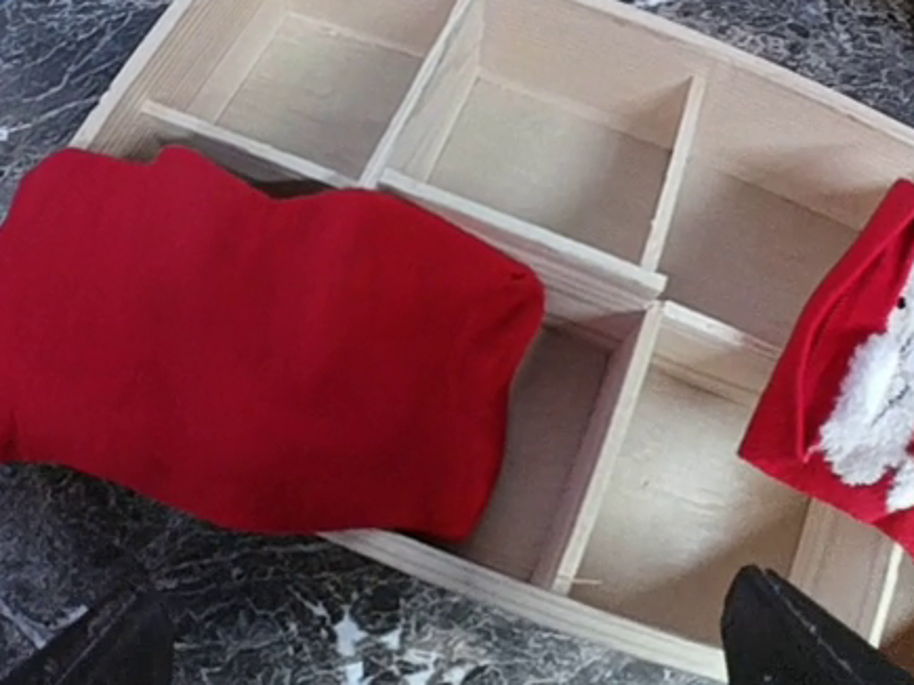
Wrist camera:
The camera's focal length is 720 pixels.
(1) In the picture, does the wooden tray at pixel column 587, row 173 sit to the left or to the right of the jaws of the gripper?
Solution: right
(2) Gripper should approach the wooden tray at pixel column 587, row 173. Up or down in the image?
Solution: up
